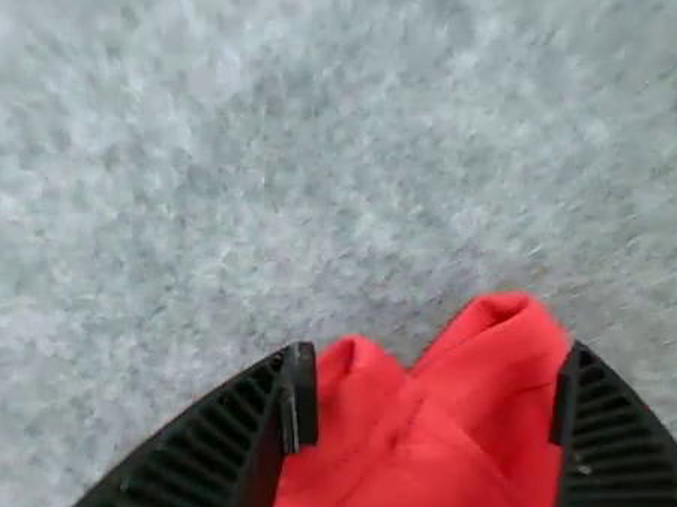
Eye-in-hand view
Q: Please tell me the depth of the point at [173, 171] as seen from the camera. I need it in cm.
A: The camera is 14.5 cm from the point at [173, 171].
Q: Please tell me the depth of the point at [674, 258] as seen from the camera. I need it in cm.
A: Looks like 16.5 cm.
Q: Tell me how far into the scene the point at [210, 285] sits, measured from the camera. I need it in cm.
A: Looks like 15.4 cm.
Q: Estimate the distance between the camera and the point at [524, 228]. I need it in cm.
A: Its depth is about 15.8 cm.
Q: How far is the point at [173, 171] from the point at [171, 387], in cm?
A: Roughly 5.1 cm.
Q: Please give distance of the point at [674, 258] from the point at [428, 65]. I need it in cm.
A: Looks like 7.7 cm.
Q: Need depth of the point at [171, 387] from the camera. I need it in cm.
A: Depth: 16.0 cm.
